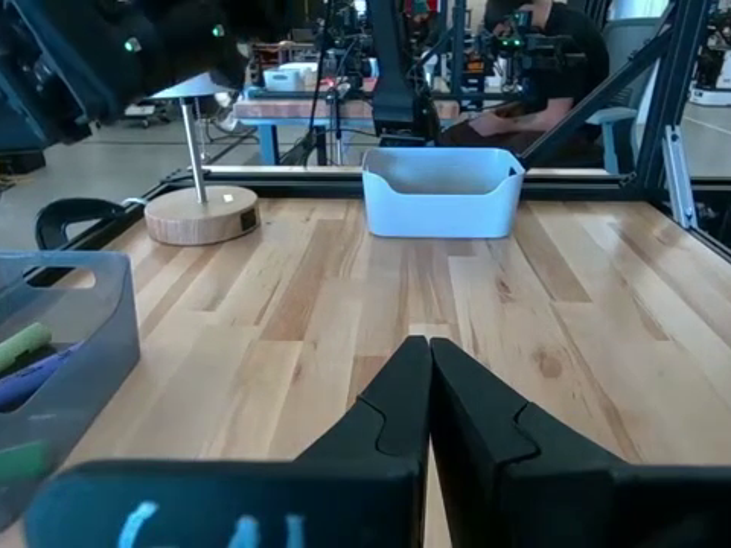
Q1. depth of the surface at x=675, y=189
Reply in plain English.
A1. Relative to the camera, the surface at x=675, y=189 sits at a depth of 0.650 metres.

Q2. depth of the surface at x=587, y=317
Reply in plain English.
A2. Relative to the camera, the surface at x=587, y=317 sits at a depth of 0.436 metres.

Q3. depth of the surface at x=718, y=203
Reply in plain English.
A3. Relative to the camera, the surface at x=718, y=203 sits at a depth of 0.703 metres.

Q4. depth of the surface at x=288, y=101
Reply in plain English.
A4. Relative to the camera, the surface at x=288, y=101 sits at a depth of 1.785 metres.

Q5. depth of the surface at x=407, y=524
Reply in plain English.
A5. Relative to the camera, the surface at x=407, y=524 sits at a depth of 0.036 metres.

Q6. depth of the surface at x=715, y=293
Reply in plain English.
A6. Relative to the camera, the surface at x=715, y=293 sits at a depth of 0.467 metres.

